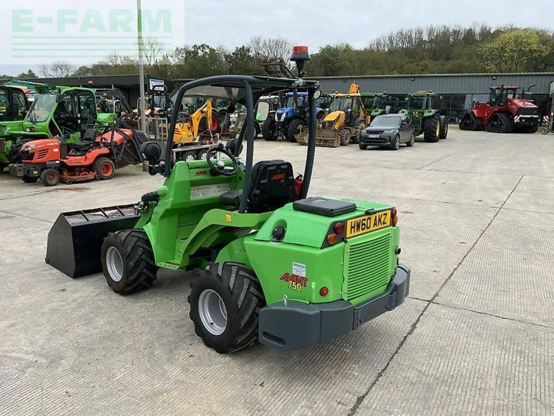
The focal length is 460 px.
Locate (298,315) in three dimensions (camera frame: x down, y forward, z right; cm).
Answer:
(66, 286, 14)

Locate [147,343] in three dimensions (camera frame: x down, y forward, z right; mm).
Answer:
(1050, 3584, -1003)

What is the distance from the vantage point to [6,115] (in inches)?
487

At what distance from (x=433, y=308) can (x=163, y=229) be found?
2591 mm

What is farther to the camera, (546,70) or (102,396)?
(546,70)

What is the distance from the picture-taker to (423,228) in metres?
6.96

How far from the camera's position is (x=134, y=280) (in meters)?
4.32

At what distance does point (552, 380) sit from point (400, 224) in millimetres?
4080

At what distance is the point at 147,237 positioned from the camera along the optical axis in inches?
171

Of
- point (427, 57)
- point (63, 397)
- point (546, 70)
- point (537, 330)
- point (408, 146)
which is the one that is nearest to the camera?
point (63, 397)

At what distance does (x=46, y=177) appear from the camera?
33.4ft

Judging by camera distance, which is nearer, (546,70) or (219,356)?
(219,356)

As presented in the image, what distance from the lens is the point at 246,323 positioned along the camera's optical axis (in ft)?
10.5

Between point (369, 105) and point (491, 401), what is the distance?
79.2 ft

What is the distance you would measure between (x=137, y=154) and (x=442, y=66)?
4834 cm

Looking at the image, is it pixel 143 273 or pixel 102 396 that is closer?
pixel 102 396

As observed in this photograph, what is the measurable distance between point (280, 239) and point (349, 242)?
458 millimetres

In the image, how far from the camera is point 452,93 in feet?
120

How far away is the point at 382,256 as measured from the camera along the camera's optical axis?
132 inches

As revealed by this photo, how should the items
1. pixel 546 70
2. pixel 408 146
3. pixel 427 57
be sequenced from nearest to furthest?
pixel 408 146, pixel 546 70, pixel 427 57

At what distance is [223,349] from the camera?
333cm

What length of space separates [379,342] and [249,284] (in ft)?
3.96

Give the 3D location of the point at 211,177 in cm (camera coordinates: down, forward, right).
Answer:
(-28, 427, -60)
